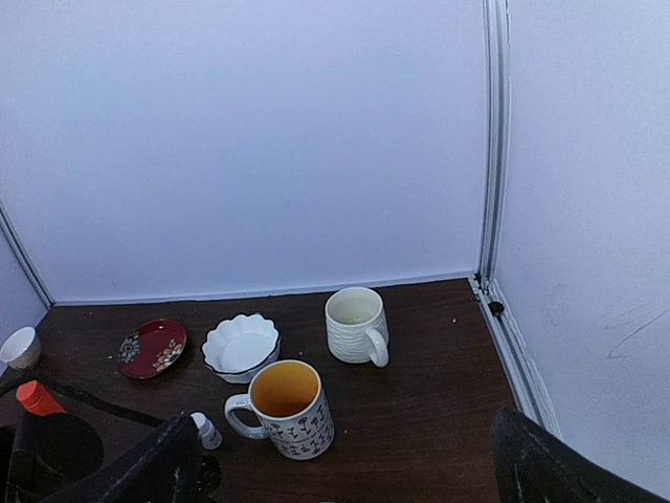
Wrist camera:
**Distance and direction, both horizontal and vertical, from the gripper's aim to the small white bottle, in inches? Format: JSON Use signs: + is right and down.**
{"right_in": -7.2, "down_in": 12.8}

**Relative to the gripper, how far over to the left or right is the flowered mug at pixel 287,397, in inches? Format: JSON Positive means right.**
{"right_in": -2.8}

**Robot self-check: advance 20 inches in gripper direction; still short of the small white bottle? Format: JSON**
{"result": false}

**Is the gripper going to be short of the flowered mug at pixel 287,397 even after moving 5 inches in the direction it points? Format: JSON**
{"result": true}

